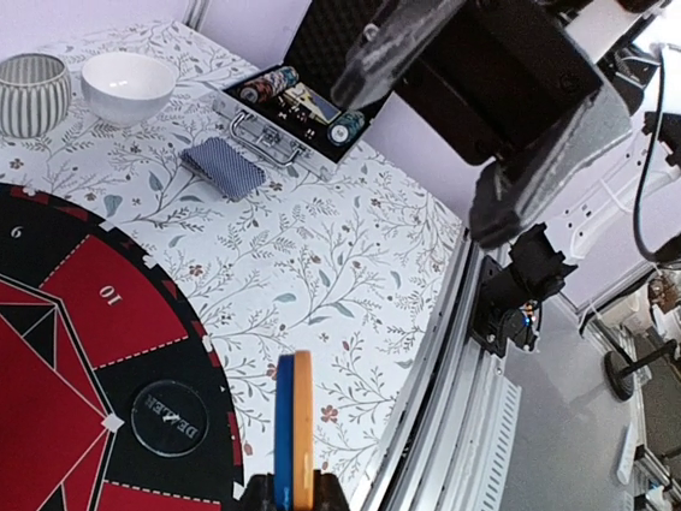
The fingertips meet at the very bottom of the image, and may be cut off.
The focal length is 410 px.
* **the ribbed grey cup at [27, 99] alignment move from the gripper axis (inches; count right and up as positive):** -10.8, 4.5
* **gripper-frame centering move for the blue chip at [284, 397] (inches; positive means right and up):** -0.1, 1.1
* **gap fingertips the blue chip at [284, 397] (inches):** 1.1
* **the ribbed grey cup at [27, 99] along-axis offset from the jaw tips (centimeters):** 31.9
